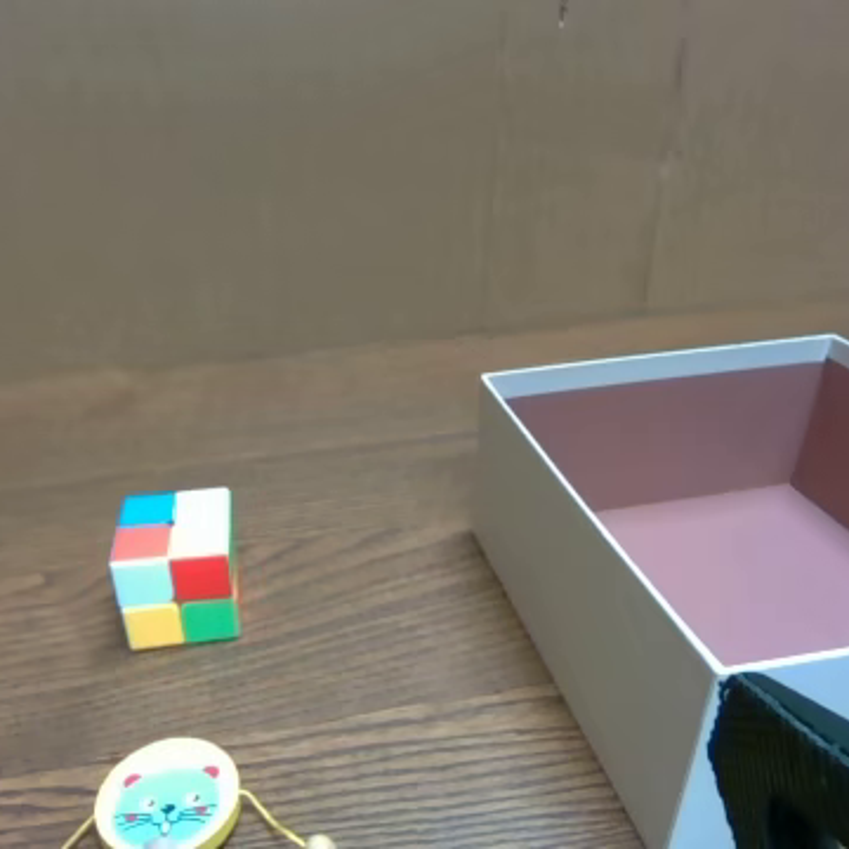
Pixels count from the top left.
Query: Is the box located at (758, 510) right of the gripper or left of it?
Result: right
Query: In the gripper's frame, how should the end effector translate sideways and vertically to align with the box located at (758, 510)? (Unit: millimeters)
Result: right: 224, down: 149
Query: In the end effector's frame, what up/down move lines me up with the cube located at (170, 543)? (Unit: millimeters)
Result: down: 114
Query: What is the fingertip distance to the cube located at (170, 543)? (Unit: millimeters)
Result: 239
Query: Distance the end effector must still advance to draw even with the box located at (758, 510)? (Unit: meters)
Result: 0.280
